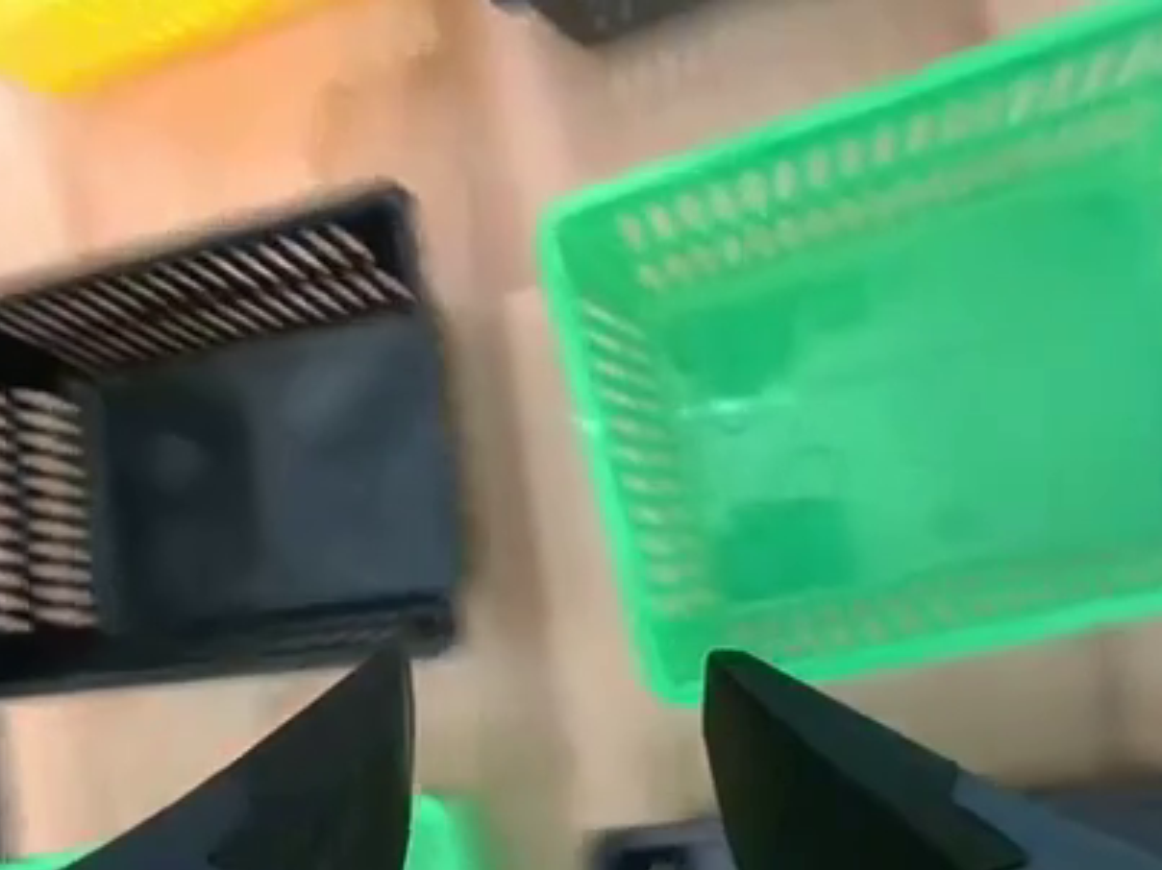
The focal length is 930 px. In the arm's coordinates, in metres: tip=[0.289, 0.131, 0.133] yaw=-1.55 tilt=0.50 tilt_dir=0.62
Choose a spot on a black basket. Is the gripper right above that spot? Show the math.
Black basket: pixel (197, 505)
Going straight down, the gripper lands at: (667, 633)
Offset right in the picture ≈ -0.151 m
Offset up in the picture ≈ 0.034 m
Picture right, in the arm's axes = (cos(yaw), sin(yaw)) = (cos(-1.55), sin(-1.55)) = (0.021, -1.000)
Picture up, in the arm's axes = (-sin(yaw), cos(yaw)) = (1.000, 0.021)
Move = offset right * picture right + offset up * picture up = -0.151 * (0.021, -1.000) + 0.034 * (1.000, 0.021) = (0.031, 0.152) m
Goal = tip + move = (0.289, 0.131) + (0.031, 0.152) = (0.320, 0.283) m
Distance to move = sqrt(0.031^2 + 0.152^2) = 0.155 m
Lined up (within 0.02 m)? 0.155 >= 0.02, so no
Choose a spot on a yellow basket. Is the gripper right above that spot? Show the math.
Yellow basket: pixel (59, 44)
Going straight down, the gripper lands at: (667, 633)
Offset right in the picture ≈ -0.183 m
Offset up in the picture ≈ 0.175 m
Picture right, in the arm's axes = (cos(yaw), sin(yaw)) = (cos(-1.55), sin(-1.55)) = (0.021, -1.000)
Picture up, in the arm's axes = (-sin(yaw), cos(yaw)) = (1.000, 0.021)
Move = offset right * picture right + offset up * picture up = -0.183 * (0.021, -1.000) + 0.175 * (1.000, 0.021) = (0.171, 0.187) m
Goal = tip + move = (0.289, 0.131) + (0.171, 0.187) = (0.460, 0.318) m
Distance to move = sqrt(0.171^2 + 0.187^2) = 0.253 m
Lined up (within 0.02 m)? 0.253 >= 0.02, so no
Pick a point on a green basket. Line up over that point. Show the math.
Green basket: pixel (981, 321)
Going straight down, the gripper lands at: (667, 633)
Offset right in the picture ≈ 0.073 m
Offset up in the picture ≈ 0.075 m
Picture right, in the arm's axes = (cos(yaw), sin(yaw)) = (cos(-1.55), sin(-1.55)) = (0.021, -1.000)
Picture up, in the arm's axes = (-sin(yaw), cos(yaw)) = (1.000, 0.021)
Move = offset right * picture right + offset up * picture up = 0.073 * (0.021, -1.000) + 0.075 * (1.000, 0.021) = (0.077, -0.071) m
Goal = tip + move = (0.289, 0.131) + (0.077, -0.071) = (0.366, 0.060) m
Distance to move = sqrt(0.077^2 + (-0.071)^2) = 0.105 m
Lined up already (within 0.02 m)? 0.105 >= 0.02, so no
